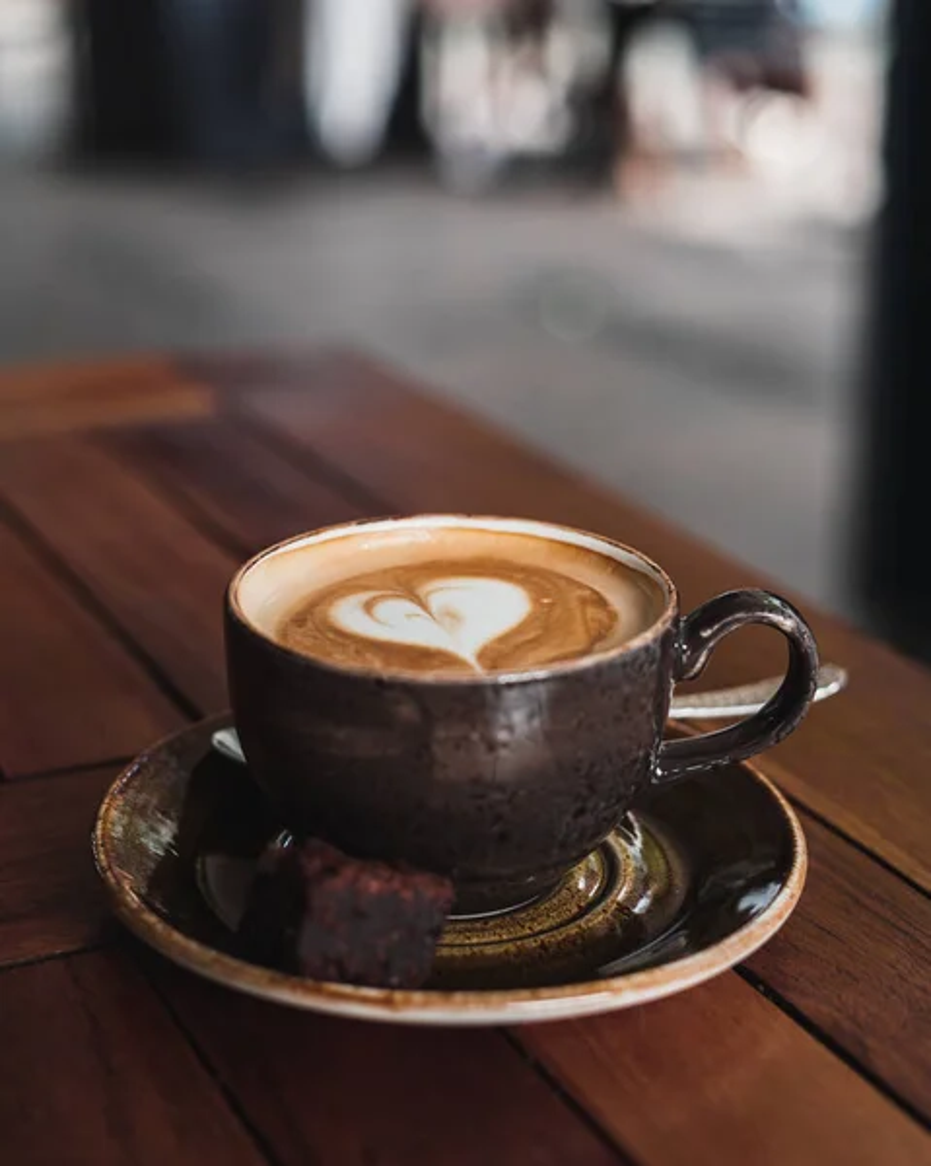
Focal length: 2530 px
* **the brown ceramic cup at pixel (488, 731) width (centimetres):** 8.0
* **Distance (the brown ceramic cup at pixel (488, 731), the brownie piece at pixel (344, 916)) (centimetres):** 4.8
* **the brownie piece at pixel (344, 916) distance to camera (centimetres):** 50.4
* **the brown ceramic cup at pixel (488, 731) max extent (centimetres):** 11.7
